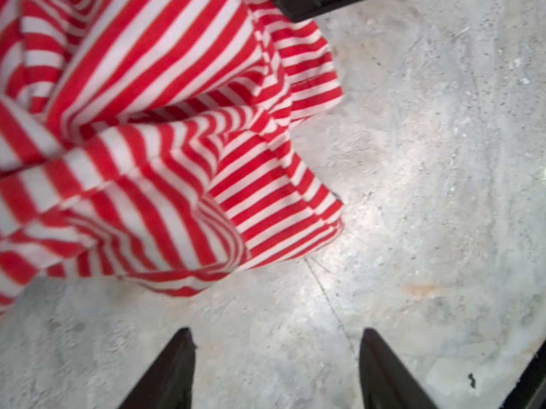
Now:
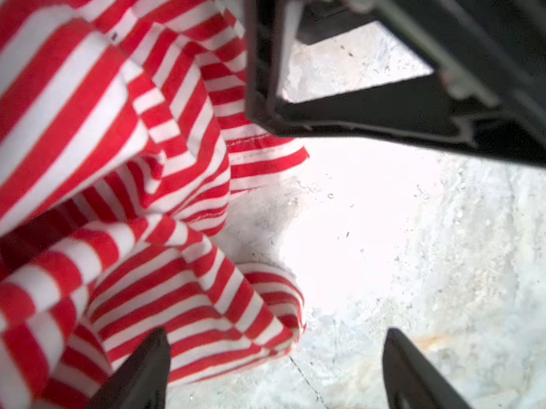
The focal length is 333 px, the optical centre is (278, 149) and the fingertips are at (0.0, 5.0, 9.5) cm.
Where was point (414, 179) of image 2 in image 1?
[419, 158]
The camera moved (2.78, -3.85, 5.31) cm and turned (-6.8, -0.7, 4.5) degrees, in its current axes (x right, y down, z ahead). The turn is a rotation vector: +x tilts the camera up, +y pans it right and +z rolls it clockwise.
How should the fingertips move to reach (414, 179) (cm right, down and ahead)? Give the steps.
Match in image 1: (419, 158)
Lens distortion: small
Corrected for the turn = (419, 158) rotated by (6.8, 0.7, -4.5) degrees = (423, 107)
Disparity in y = 107 - 179 = -72 px
Pixels from centre = 107 - 149 = -42 px
Depth = (focal length * move down - pixels from centre * move ahead) / disparity = (333 * (-3.85) - (-42) * 5.31) / (-72) = (-1282.05 - (-223.02)) / (-72) = -1059.03 / (-72) = 14.7 cm
Right of the camera = (x - centre x) * depth / focal length = (414 - 278) * 14.7 / 333 = 6.0 cm
Down from the camera = (y - centre y) * depth / focal length = (179 - 149) * 14.7 / 333 = 1.3 cm
From the fingertips = (right, down, depth) - fingertips = (6.0, 1.3, 14.7) - (0.0, 5.0, 9.5) = (6.0, -3.7, 5.2) cm
Would closing now pinch that exact spot? no
